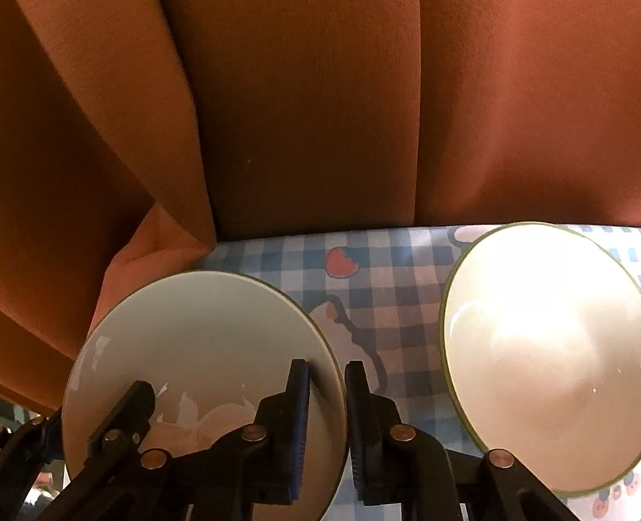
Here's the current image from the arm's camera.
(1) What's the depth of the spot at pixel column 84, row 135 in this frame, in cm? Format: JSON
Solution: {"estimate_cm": 19.4}
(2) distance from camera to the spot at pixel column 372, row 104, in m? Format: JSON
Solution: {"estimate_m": 0.134}
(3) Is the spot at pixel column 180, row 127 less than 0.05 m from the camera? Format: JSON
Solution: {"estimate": false}
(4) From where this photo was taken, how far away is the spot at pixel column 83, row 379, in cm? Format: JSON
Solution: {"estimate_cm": 10.8}
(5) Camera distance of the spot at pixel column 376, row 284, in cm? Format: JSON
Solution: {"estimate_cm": 19.8}
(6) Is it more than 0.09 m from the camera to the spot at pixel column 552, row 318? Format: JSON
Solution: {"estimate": true}
